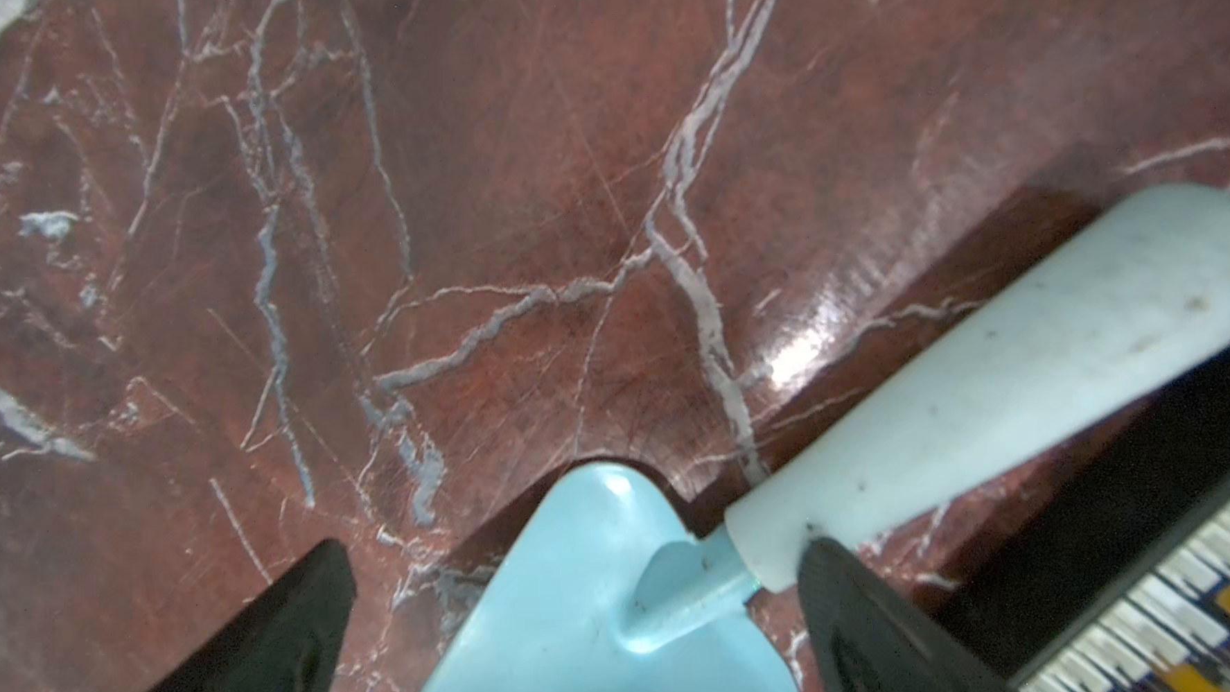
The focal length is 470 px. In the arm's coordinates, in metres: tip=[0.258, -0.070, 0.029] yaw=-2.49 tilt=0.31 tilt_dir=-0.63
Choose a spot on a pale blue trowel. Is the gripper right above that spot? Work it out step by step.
Pale blue trowel: pixel (609, 625)
Spot straight below the gripper: (582, 504)
Error right in the image ≈ 0.007 m
Error up in the image ≈ -0.030 m
Image right, in the arm's axes = (cos(yaw), sin(yaw)) = (cos(-2.49), sin(-2.49)) = (-0.795, -0.606)
Image up, in the arm's axes = (-sin(yaw), cos(yaw)) = (0.606, -0.795)
Move = error right × image right + error up × image up = 0.007 × (-0.795, -0.606) + (-0.030) × (0.606, -0.795) = (-0.024, 0.020) m
Target = tip + move = (0.258, -0.070) + (-0.024, 0.020) = (0.234, -0.050) m
Distance to move = √((-0.024)² + 0.020²) = 0.031 m
Lined up (within 0.02 m)? 0.031 ≥ 0.02, so no
